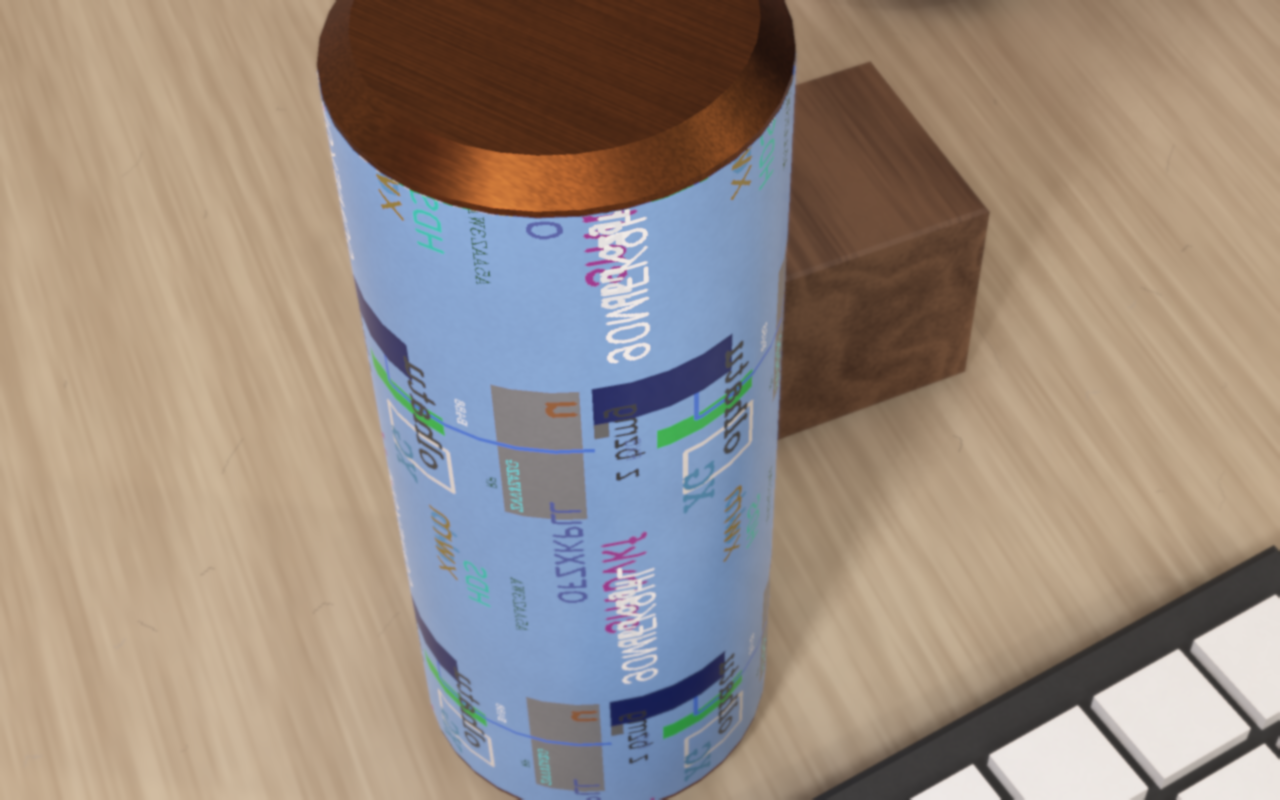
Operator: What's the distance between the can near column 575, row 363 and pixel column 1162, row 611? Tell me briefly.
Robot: roughly 13 cm
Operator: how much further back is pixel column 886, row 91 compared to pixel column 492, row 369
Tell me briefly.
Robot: Around 12 cm deeper.
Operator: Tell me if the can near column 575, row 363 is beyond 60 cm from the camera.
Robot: Nope
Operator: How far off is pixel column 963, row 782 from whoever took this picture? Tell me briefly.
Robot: 30 cm, roughly.
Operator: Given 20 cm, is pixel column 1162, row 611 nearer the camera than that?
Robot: Nope
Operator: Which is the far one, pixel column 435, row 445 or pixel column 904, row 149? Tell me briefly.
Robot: It would be pixel column 904, row 149.
